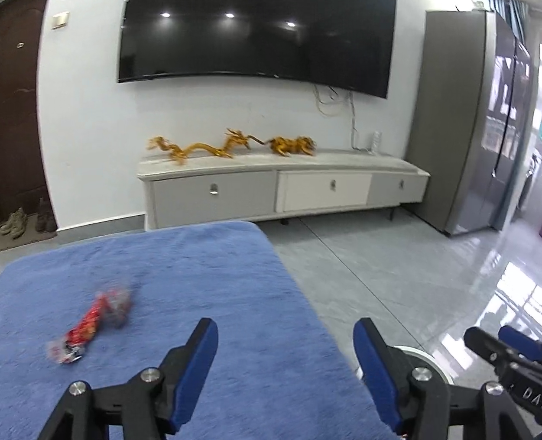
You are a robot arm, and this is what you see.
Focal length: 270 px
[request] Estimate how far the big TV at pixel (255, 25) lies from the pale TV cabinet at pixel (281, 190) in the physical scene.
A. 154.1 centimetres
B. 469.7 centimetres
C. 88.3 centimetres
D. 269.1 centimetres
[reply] C.
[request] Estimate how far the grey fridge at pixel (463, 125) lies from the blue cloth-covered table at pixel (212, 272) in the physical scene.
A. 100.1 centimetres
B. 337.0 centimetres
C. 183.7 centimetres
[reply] C.
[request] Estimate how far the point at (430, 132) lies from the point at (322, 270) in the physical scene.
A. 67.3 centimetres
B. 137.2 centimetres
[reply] B.
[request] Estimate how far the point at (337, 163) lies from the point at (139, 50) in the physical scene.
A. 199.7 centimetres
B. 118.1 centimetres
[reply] B.
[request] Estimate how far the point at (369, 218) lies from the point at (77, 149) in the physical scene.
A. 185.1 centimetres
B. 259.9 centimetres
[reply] A.
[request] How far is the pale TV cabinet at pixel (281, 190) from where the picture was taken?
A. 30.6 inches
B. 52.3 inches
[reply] B.
